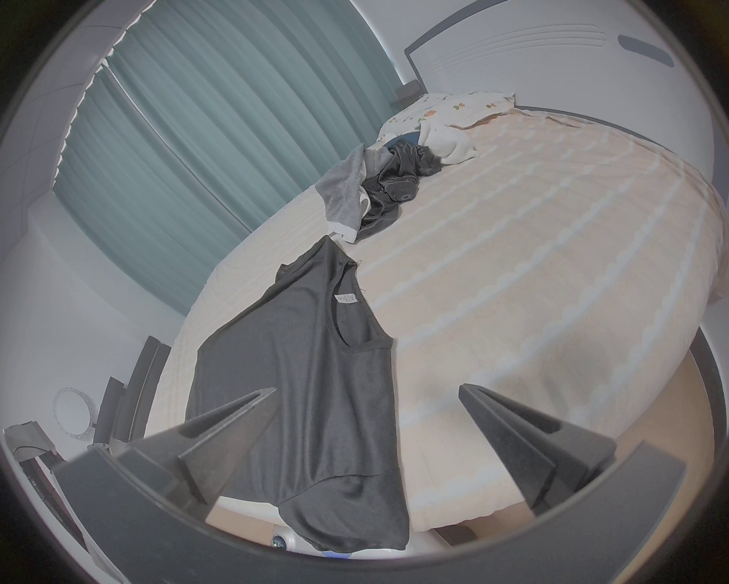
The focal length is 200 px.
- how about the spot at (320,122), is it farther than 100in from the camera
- No.
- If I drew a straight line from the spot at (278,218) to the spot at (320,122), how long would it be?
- roughly 33.0in
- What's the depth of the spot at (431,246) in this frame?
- Roughly 11.4in from the viewpoint.
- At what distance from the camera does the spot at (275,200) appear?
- Estimated at 57.5in.
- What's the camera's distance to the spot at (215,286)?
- That's 38.4in.
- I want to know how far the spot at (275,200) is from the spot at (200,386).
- That's roughly 58.7in.
